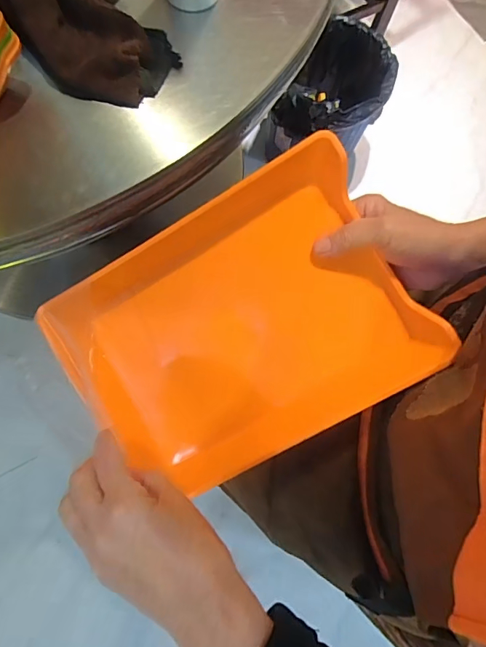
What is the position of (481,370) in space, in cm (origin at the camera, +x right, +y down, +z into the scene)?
(14.4, 2.7, 26.8)

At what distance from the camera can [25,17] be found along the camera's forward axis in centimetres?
32.5

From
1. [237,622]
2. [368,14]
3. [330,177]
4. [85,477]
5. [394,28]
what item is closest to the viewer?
[237,622]

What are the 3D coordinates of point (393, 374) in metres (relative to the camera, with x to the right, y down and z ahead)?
(0.125, 0.041, 0.367)

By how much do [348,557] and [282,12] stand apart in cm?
50.7

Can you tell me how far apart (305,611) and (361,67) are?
1.188 meters

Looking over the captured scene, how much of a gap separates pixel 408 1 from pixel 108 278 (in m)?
1.525

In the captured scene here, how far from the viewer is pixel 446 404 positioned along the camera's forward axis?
0.943 ft

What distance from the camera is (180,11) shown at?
1.235 ft

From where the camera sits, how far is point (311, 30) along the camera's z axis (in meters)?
0.378

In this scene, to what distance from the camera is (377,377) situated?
0.371m

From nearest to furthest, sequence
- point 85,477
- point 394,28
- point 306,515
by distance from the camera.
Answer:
point 85,477
point 306,515
point 394,28

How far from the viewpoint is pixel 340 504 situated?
1.335 ft

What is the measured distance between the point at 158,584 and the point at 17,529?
2.701 ft

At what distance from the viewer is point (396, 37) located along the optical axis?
1270mm

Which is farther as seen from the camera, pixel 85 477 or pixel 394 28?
pixel 394 28

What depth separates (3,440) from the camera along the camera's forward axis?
967 millimetres

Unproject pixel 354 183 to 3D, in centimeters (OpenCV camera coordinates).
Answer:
(30.5, -38.7, 115.6)

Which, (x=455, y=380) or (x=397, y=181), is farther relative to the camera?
(x=397, y=181)

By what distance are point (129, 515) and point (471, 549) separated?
18.1 cm

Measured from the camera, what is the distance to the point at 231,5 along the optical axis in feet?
1.242

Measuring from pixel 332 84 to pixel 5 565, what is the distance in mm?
1321

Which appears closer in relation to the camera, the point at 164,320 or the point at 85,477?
the point at 85,477
